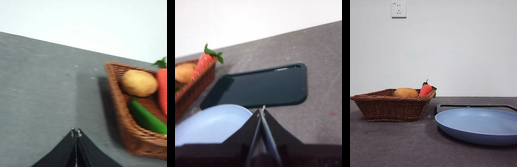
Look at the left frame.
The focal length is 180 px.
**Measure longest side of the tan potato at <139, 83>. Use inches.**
3.6

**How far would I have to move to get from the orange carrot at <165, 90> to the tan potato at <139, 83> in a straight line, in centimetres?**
6.9

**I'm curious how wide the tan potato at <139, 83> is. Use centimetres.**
6.2

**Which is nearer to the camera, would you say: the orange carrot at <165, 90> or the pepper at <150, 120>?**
pepper

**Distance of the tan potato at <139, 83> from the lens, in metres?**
0.420

